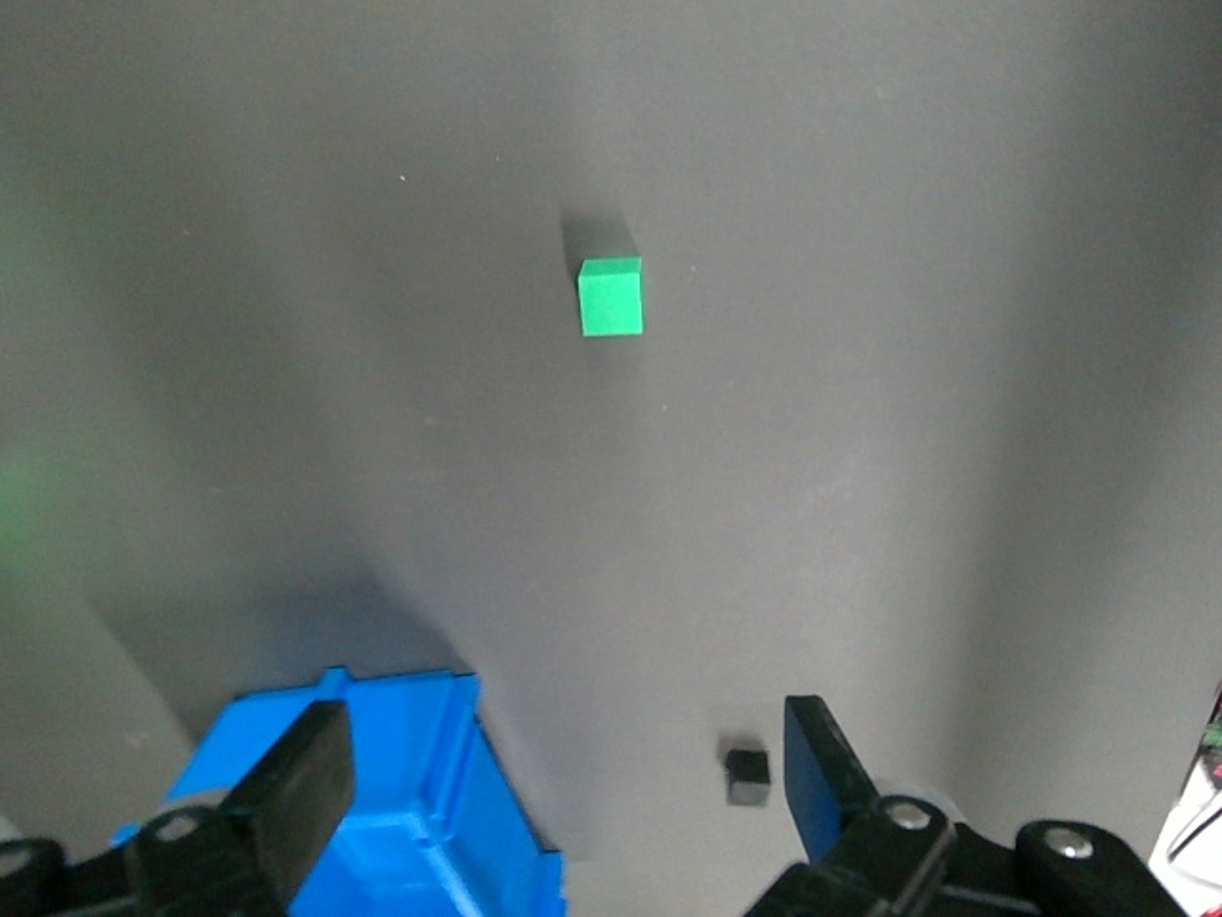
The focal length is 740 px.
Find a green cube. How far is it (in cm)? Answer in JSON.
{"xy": [608, 281], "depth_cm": 42.2}
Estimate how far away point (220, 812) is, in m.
0.116
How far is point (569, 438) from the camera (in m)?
0.512
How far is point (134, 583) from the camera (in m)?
0.612
